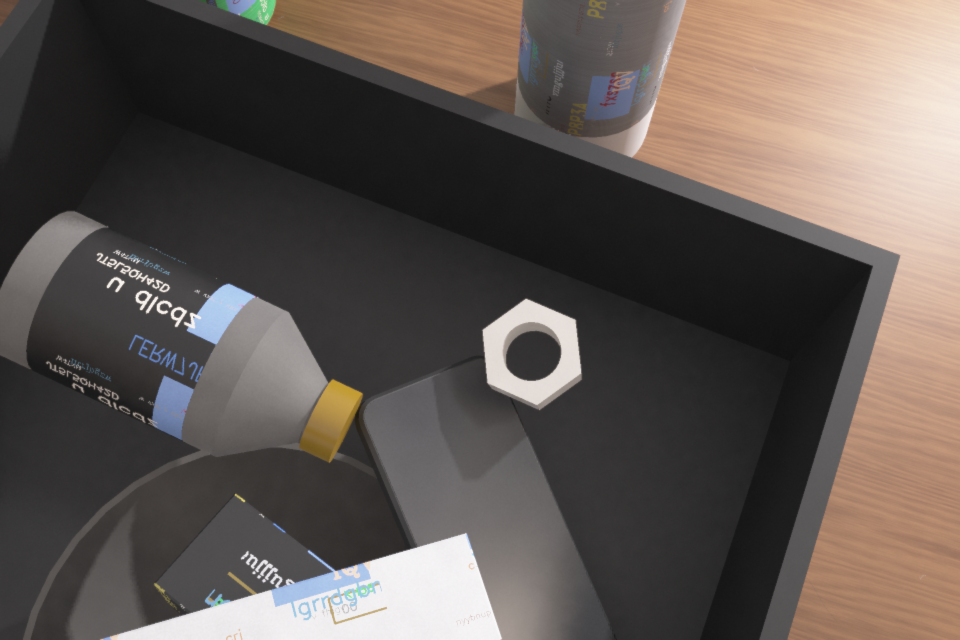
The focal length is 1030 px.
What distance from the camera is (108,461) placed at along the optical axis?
0.51 m

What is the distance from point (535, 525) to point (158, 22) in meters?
0.29

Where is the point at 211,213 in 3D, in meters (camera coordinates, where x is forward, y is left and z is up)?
(0.560, 0.145, 0.058)

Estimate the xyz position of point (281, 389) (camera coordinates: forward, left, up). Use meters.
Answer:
(0.388, 0.074, -0.026)

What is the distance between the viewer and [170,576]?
38.1 centimetres

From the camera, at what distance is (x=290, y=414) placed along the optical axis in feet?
1.28

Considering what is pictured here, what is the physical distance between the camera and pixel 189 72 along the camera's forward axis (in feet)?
1.69

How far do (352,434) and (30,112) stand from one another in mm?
217

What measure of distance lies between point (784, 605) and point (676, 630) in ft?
0.39

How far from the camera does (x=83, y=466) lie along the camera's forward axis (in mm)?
507

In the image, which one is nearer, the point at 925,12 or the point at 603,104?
the point at 603,104

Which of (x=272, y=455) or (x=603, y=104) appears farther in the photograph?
(x=603, y=104)

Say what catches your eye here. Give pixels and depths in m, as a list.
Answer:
- nut (522, 323): 0.427 m

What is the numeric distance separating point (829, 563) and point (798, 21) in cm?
31.8

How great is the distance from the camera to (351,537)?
0.48 metres

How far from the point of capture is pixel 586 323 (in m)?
0.54

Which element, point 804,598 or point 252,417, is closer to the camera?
point 252,417

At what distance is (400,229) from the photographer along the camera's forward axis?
557 mm
